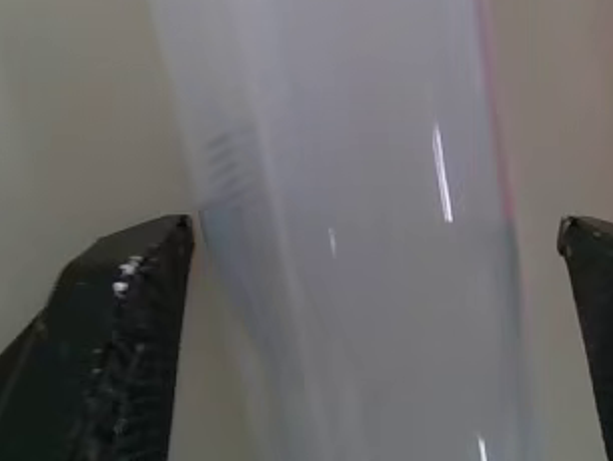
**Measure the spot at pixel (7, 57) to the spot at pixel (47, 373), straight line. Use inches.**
1.8 in.

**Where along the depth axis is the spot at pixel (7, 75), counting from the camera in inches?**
3.7 in.

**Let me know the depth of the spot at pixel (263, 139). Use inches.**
3.6 in.

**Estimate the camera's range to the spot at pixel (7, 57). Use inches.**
3.7 in.

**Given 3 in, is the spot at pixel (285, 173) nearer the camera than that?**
No.

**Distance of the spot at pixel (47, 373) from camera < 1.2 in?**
No.

